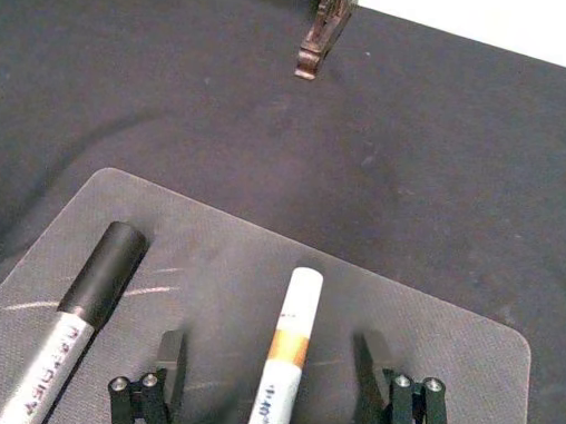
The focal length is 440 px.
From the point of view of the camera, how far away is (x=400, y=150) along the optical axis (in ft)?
0.85

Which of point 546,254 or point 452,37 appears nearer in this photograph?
point 546,254

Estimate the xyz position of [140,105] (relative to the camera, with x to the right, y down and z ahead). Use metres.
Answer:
(-0.087, -0.065, 0.261)

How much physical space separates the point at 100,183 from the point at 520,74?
28.2 cm

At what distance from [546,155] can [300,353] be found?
196 millimetres

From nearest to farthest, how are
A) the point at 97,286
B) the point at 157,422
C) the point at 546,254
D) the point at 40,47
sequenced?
the point at 157,422 → the point at 97,286 → the point at 546,254 → the point at 40,47

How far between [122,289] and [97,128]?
10.5 centimetres

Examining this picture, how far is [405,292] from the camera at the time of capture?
21.1 centimetres

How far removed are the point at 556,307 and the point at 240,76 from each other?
21.7 cm

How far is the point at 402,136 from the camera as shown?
0.874 feet

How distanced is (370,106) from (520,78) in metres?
0.11

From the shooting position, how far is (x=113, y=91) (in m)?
0.27

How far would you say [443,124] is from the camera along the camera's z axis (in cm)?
27.5

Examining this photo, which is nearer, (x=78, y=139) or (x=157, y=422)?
(x=157, y=422)

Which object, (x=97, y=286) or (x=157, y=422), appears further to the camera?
(x=97, y=286)

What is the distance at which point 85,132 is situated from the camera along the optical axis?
0.804ft

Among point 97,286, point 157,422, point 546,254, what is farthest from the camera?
point 546,254

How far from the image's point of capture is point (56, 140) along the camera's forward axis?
9.45 inches

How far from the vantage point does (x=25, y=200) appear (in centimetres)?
21.7

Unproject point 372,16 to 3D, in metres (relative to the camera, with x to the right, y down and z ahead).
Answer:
(0.067, -0.148, 0.332)

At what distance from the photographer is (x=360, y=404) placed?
0.597 ft

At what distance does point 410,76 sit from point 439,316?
0.547 feet

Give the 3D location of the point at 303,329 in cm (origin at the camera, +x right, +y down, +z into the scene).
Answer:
(0.8, 4.8, 18.2)
